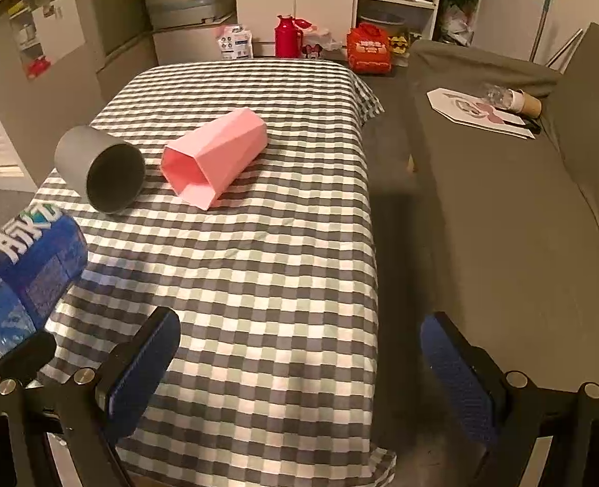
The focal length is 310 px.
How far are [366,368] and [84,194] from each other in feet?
0.902

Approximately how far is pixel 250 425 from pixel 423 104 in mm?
895

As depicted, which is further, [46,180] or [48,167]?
[48,167]

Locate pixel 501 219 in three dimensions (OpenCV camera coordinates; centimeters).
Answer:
(41.1, -4.2, 54.1)

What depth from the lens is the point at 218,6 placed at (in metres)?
1.403

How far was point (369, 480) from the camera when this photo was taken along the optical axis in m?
0.159

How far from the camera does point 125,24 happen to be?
1277 mm

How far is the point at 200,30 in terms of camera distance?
1.480m

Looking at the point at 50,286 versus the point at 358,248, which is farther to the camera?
the point at 358,248

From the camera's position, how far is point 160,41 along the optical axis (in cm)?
154.4

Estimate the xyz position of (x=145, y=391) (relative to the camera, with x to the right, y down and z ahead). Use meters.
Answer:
(-0.047, 0.046, 0.080)

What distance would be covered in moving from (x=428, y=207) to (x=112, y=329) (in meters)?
0.654

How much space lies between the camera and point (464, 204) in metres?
0.569

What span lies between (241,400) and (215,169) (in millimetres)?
178

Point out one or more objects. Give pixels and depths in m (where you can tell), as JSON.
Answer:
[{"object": "pink faceted cup", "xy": [215, 155], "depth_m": 0.245}, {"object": "tube", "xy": [525, 104], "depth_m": 0.745}, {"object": "grey sofa", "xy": [555, 212], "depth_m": 0.552}, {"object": "blue-labelled plastic bottle", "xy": [17, 279]}, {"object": "grey cup", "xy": [102, 168], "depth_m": 0.264}, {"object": "checked tablecloth", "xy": [261, 268], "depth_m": 0.239}]

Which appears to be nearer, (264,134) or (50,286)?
(50,286)

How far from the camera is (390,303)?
30.99 inches

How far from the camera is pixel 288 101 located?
1.279 feet
